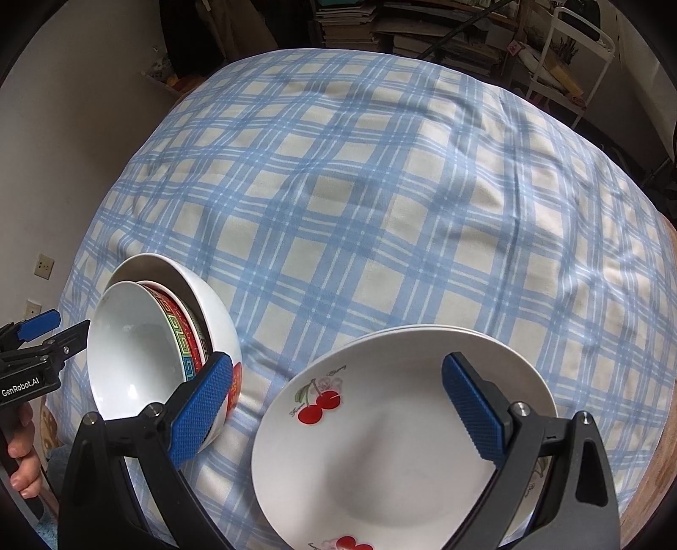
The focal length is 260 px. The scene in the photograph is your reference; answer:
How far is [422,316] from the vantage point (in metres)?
0.161

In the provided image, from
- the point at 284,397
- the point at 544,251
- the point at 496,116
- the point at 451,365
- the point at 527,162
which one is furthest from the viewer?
the point at 496,116

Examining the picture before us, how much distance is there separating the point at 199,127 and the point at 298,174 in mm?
178

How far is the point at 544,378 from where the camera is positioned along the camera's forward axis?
5.19 inches

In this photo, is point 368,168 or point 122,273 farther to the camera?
point 368,168

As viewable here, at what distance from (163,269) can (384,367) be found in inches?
5.63

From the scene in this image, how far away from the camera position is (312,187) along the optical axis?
0.613ft

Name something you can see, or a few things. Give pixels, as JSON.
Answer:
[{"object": "white metal cart", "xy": [571, 55]}]

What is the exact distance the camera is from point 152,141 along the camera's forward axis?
0.293 meters

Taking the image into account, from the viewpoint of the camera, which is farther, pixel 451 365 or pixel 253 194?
pixel 253 194

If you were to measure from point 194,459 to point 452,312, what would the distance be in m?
0.228

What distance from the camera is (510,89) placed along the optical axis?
616mm

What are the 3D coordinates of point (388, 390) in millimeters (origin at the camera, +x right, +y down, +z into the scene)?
(30, 64, 143)

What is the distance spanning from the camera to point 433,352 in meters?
0.129

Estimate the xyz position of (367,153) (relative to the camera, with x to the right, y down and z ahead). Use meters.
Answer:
(0.024, -0.102, 0.192)

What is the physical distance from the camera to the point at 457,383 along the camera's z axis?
90mm

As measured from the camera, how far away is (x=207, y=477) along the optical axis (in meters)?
0.146

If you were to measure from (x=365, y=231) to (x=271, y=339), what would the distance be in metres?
0.095
